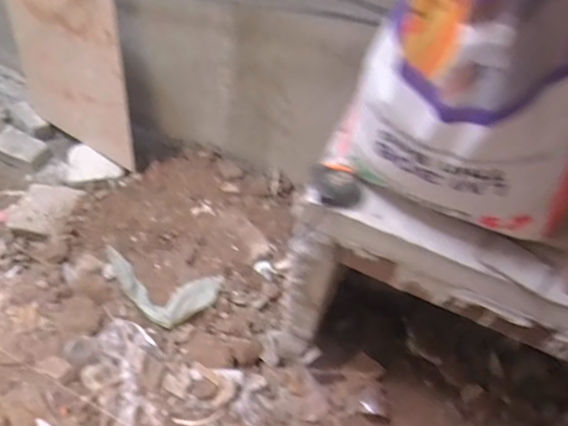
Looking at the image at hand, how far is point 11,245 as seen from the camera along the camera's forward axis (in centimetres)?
168.1

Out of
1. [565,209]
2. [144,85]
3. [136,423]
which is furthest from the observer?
[144,85]

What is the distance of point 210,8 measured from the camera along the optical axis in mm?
1375

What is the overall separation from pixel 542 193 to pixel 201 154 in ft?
4.22

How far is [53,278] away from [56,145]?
618mm

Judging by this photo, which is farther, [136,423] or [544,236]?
[136,423]

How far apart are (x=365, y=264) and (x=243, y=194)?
0.89m

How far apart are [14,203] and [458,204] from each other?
170.3cm

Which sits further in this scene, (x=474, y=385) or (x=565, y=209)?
(x=474, y=385)

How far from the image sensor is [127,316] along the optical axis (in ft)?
4.59

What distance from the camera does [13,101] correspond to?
6.559 ft

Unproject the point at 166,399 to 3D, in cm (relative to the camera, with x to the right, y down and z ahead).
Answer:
(-31.4, 49.7, 126.8)

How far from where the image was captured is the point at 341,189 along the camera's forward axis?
0.78 metres

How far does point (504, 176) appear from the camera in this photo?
0.63 m

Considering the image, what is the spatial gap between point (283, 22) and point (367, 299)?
0.83 m

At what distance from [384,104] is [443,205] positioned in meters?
0.17

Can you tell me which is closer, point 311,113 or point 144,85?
point 311,113

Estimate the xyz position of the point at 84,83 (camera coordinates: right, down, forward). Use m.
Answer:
(-0.683, -0.444, 1.631)

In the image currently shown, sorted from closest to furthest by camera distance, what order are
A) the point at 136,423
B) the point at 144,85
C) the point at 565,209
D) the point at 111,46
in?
1. the point at 565,209
2. the point at 136,423
3. the point at 111,46
4. the point at 144,85

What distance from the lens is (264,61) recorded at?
1418 mm

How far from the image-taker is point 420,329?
4.368ft

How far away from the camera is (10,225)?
1.64 m

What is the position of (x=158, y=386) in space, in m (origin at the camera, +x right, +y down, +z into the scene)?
(-0.340, 0.467, 1.283)
